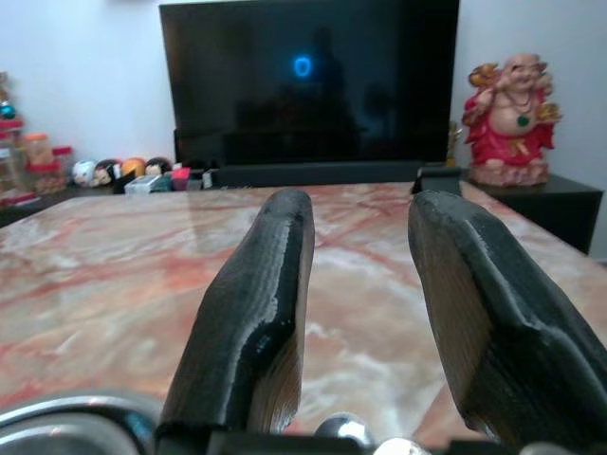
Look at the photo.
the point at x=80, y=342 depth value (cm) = 34.0
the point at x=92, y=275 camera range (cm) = 47.5
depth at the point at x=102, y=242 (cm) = 58.4
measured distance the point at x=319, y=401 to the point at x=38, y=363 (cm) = 23.7
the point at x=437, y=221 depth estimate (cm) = 7.8
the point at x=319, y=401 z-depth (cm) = 26.0
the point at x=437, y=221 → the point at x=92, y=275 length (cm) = 49.5
